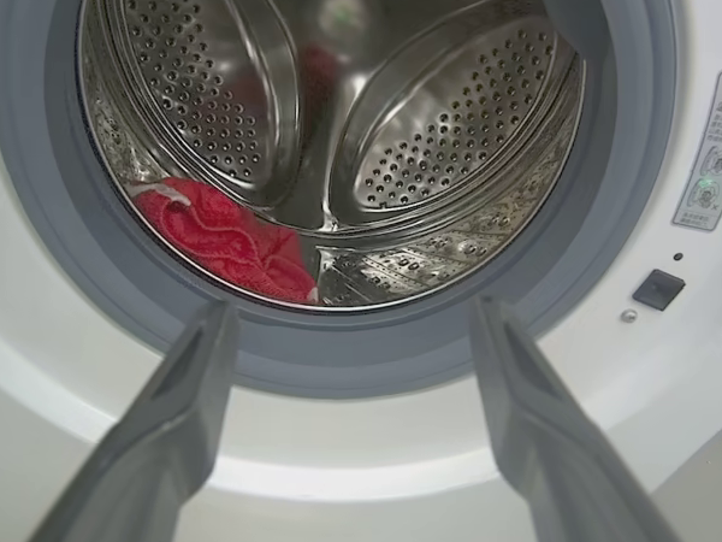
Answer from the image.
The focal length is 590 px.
**I need to know: is the point at (692, 370) over 80 cm from the camera? True or false?**
False.

**Please report the distance between the lens and the point at (167, 111). Report lengths in cm.**
71.2 cm.

**please estimate depth for the point at (454, 366)
Report lengths in cm.**
37.5 cm.

**Where along the depth axis is the point at (338, 149), counting from the camera? Report lengths in cm.**
77.1 cm.

